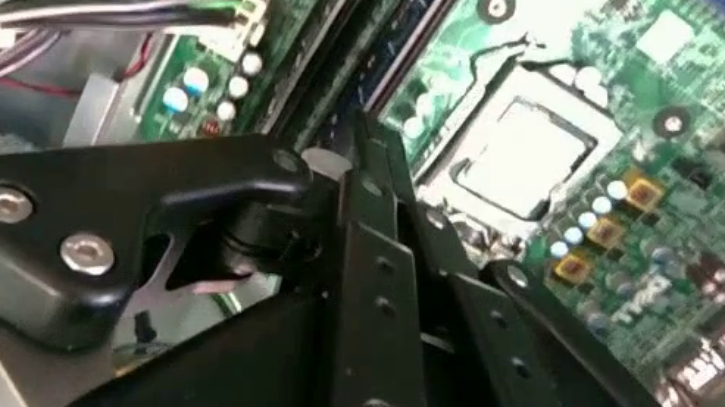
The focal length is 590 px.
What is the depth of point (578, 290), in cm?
23.0
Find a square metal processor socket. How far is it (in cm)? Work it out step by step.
Position in the image: (536, 137)
Edge pixels: (463, 212), (576, 92)
Apparent size = √((576 - 463)² + (212 - 92)²) = 165 px
Physical size ≈ 5.5 cm
Depth = focal length · physical size / apparent size = 590 · 5.5 / 165 = 19.7 cm
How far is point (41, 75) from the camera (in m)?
0.205
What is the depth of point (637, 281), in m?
0.227
